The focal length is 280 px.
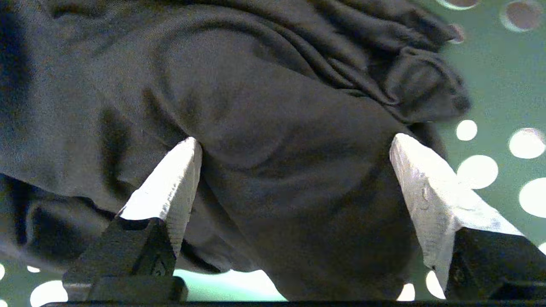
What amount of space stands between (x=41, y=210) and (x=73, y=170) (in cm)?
3.0

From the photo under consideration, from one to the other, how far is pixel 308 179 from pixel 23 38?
0.11 m

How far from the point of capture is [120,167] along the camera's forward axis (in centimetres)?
10.9

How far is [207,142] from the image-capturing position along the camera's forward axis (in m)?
0.10

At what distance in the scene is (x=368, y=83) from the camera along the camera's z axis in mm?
106

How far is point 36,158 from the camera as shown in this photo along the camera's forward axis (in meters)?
0.10

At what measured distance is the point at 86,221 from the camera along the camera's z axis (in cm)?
11.8

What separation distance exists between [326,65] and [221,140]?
0.05m

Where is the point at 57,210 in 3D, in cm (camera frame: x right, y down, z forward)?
(-9.1, 2.4, 11.8)

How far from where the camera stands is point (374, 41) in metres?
0.10

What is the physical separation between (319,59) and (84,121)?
8.8 cm

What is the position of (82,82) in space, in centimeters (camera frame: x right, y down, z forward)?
(-7.0, -2.6, 10.2)

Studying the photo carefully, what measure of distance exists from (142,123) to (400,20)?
102 millimetres

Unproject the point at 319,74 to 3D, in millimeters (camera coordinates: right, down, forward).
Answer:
(17, -30, 107)

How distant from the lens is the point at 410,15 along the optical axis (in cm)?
10.2

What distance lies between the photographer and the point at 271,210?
0.10 meters

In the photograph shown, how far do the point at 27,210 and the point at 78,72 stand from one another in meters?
0.06

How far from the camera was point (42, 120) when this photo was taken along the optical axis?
99 millimetres
